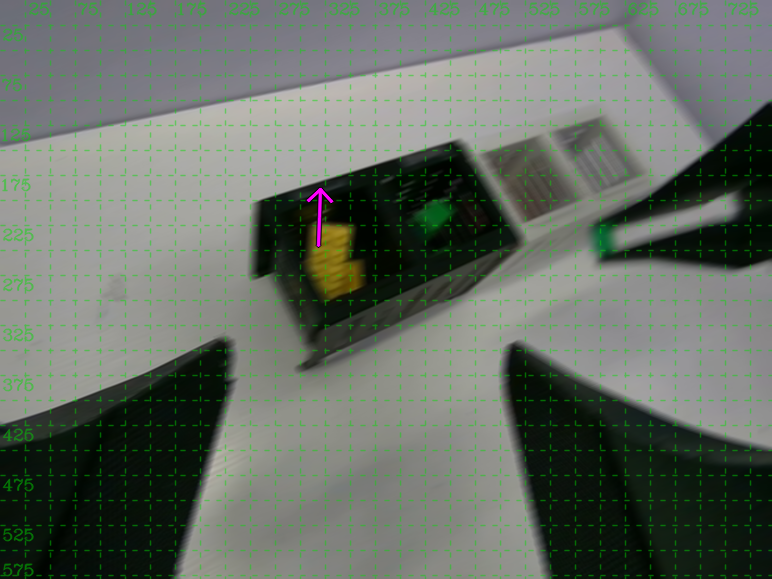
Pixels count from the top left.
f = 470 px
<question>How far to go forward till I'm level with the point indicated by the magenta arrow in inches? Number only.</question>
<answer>8.1</answer>
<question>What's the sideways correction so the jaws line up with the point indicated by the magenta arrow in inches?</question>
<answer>left: 1.8</answer>
